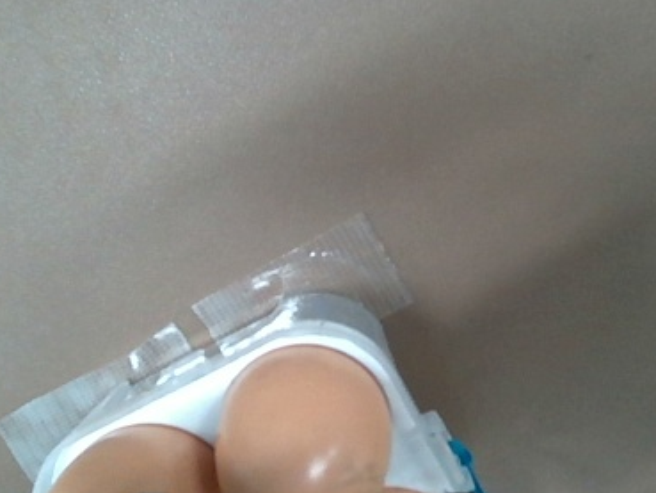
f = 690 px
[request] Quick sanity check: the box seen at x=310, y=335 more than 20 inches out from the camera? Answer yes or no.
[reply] no
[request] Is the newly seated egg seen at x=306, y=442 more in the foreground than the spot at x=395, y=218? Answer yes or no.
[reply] yes
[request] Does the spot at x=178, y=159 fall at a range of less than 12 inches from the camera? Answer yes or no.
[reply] yes
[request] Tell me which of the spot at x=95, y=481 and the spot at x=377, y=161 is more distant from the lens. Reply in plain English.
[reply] The spot at x=377, y=161 is further away.
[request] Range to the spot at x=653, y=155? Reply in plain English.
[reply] Its depth is about 7.3 inches.
